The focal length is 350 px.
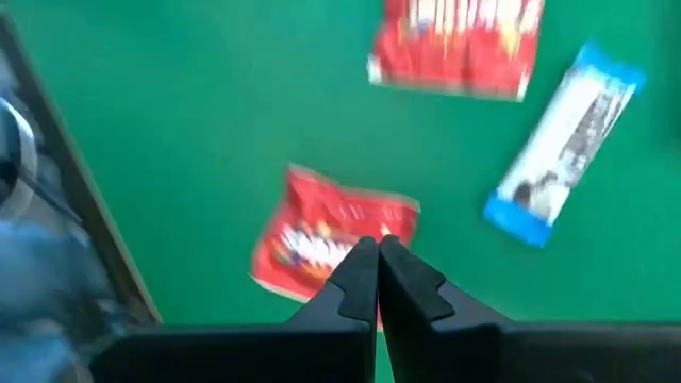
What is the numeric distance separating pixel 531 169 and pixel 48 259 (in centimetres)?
29.3

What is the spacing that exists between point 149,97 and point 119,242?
0.334 ft

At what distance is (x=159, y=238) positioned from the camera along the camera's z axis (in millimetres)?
230

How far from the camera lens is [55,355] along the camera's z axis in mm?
189

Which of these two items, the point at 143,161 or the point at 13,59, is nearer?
the point at 143,161

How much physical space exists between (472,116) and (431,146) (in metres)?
0.03

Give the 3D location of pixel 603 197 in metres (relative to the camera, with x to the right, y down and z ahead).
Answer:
(0.128, 0.003, 0.170)

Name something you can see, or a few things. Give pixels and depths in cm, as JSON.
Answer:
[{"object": "red packet", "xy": [335, 234], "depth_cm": 19.0}, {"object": "bar", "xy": [563, 144], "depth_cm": 17.2}]

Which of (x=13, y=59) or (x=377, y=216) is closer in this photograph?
(x=377, y=216)

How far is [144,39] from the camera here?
238 mm

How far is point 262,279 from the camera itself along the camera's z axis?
20.3 centimetres

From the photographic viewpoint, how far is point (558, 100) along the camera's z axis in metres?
0.17

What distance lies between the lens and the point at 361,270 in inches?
3.12

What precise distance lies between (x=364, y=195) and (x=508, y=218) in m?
0.07

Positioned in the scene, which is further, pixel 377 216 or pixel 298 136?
pixel 298 136

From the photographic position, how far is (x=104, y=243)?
0.24 meters

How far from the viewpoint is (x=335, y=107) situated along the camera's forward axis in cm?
20.3

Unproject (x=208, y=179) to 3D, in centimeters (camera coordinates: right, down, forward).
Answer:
(-8.9, -0.8, 22.3)
